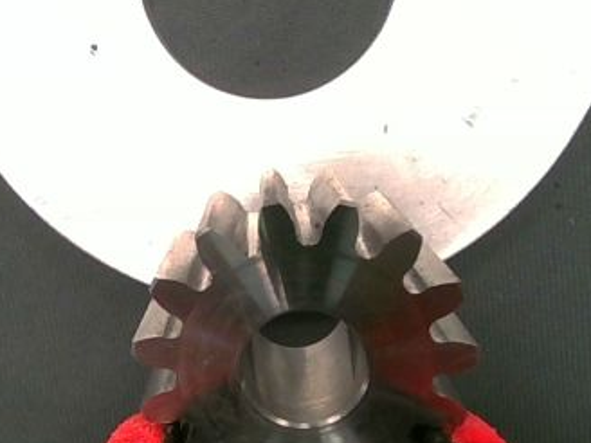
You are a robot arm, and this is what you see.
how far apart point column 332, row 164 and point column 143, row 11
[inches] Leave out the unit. 2.0
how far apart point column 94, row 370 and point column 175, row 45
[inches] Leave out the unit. 3.0
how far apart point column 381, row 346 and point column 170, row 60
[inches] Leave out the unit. 3.4
